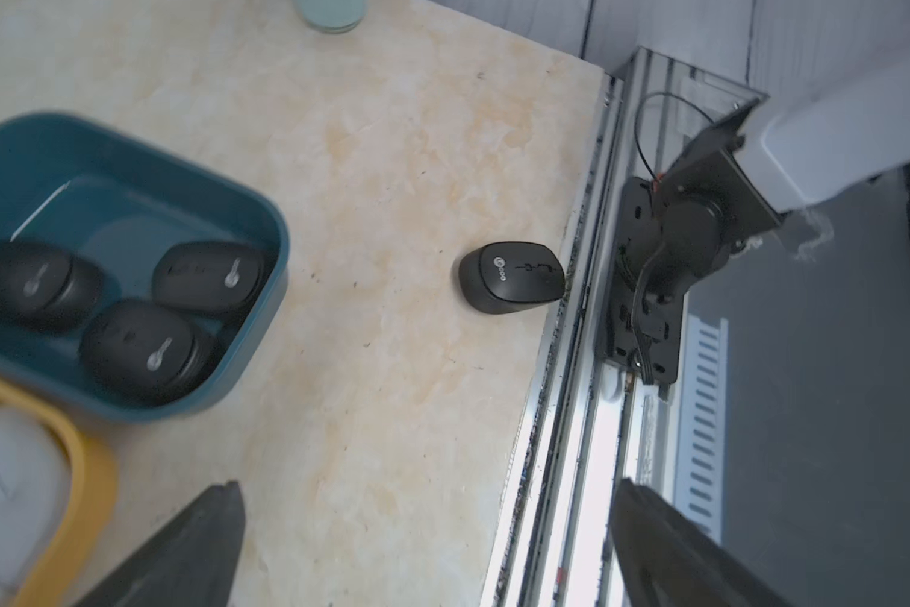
Was the camera aimed too far right to have the matte black oval wireless mouse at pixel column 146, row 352 centred?
A. no
B. yes
-> B. yes
Would a small leftward step of the gripper, as seen by the wrist camera, shrink its side-to-side gap to the matte black oval wireless mouse?
A. no
B. yes
-> B. yes
If this photo were printed on thin paper and viewed from the printed side, on which side would the dark teal oval plastic box at pixel column 50, row 178 be: right or left?
A. right
B. left
-> B. left
